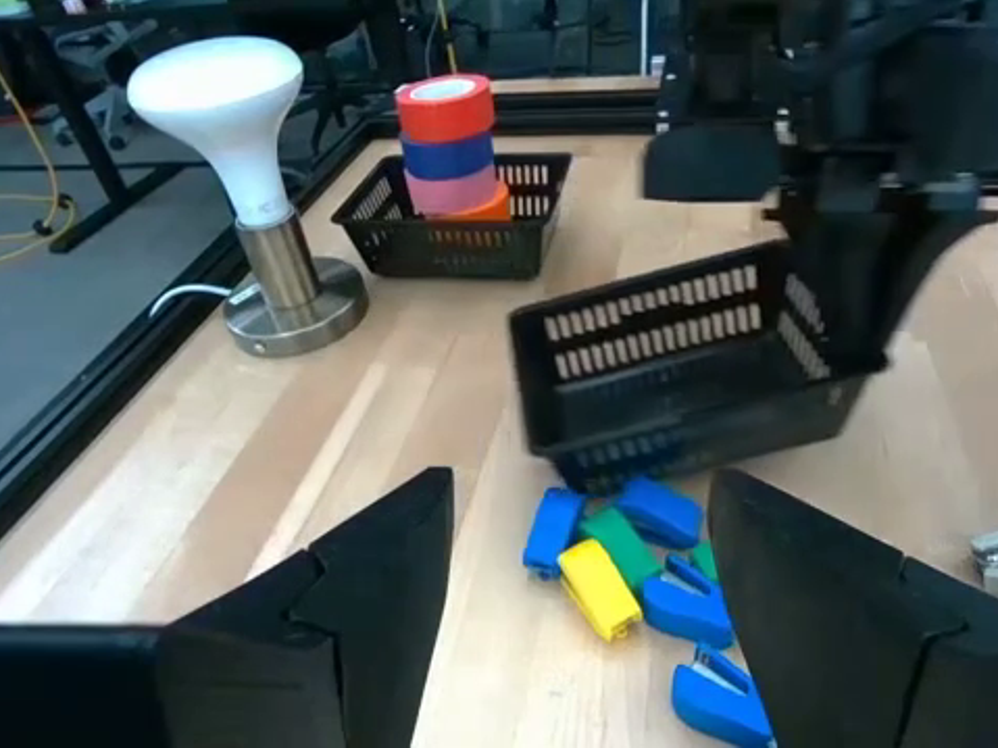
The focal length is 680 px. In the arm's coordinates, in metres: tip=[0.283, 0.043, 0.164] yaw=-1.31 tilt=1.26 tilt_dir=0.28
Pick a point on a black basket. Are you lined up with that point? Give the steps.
Black basket: at (411, 246)
Spot straight below the gripper: below the picture
Gap right in the picture ≈ -0.097 m
Gap up in the picture ≈ 0.367 m
Picture right, in the arm's axes = (cos(yaw), sin(yaw)) = (cos(-1.31), sin(-1.31)) = (0.258, -0.966)
Picture up, in the arm's axes = (-sin(yaw), cos(yaw)) = (0.966, 0.258)
Move = gap right × picture right + gap up × picture up = -0.097 × (0.258, -0.966) + 0.367 × (0.966, 0.258) = (0.329, 0.188) m
Goal = tip + move = (0.283, 0.043) + (0.329, 0.188) = (0.612, 0.231) m
Length of the move = √(0.329² + 0.188²) = 0.379 m
Lined up (within 0.02 m)? 0.379 ≥ 0.02, so no
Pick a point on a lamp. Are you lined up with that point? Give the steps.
Lamp: at (211, 90)
Spot straight below the gripper: below the picture
Gap right in the picture ≈ -0.174 m
Gap up in the picture ≈ 0.305 m
Picture right, in the arm's axes = (cos(yaw), sin(yaw)) = (cos(-1.31), sin(-1.31)) = (0.258, -0.966)
Picture up, in the arm's axes = (-sin(yaw), cos(yaw)) = (0.966, 0.258)
Move = gap right × picture right + gap up × picture up = -0.174 × (0.258, -0.966) + 0.305 × (0.966, 0.258) = (0.250, 0.247) m
Goal = tip + move = (0.283, 0.043) + (0.250, 0.247) = (0.533, 0.290) m
Length of the move = √(0.250² + 0.247²) = 0.351 m
Lined up (within 0.02 m)? 0.351 ≥ 0.02, so no
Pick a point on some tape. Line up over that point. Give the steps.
Tape: at (442, 105)
Spot straight below the gripper: below the picture
Gap right in the picture ≈ -0.060 m
Gap up in the picture ≈ 0.371 m
Picture right, in the arm's axes = (cos(yaw), sin(yaw)) = (cos(-1.31), sin(-1.31)) = (0.258, -0.966)
Picture up, in the arm's axes = (-sin(yaw), cos(yaw)) = (0.966, 0.258)
Move = gap right × picture right + gap up × picture up = -0.060 × (0.258, -0.966) + 0.371 × (0.966, 0.258) = (0.343, 0.154) m
Goal = tip + move = (0.283, 0.043) + (0.343, 0.154) = (0.626, 0.197) m
Length of the move = √(0.343² + 0.154²) = 0.376 m
Lined up before moving (within 0.02 m)? 0.376 ≥ 0.02, so no
